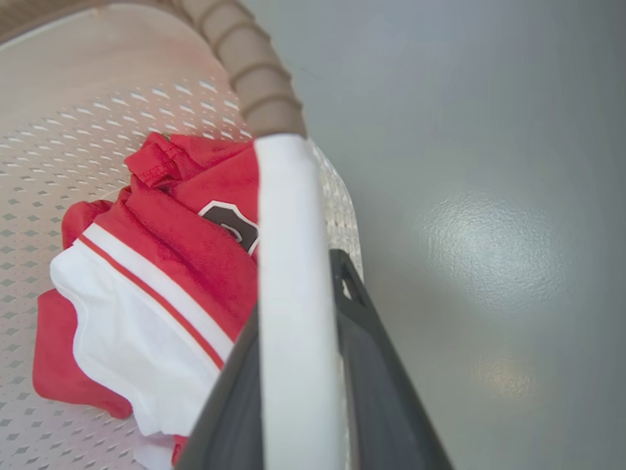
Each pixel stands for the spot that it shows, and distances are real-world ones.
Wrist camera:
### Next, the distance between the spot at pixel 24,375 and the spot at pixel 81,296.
10.3 centimeters

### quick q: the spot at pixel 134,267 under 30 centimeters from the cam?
yep

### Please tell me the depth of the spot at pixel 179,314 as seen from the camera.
13.6 centimeters

